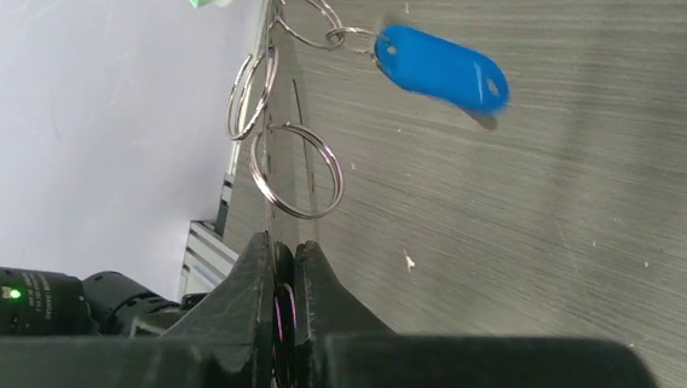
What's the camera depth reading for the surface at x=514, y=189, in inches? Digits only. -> 17.0
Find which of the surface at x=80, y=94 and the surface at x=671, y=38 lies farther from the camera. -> surface at x=80, y=94
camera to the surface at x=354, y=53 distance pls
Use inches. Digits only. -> 22.1
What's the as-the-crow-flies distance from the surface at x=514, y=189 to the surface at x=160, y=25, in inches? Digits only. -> 20.1
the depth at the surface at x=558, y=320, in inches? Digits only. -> 15.9
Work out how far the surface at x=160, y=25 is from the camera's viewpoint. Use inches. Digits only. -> 26.9
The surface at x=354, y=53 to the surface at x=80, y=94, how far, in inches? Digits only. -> 14.1
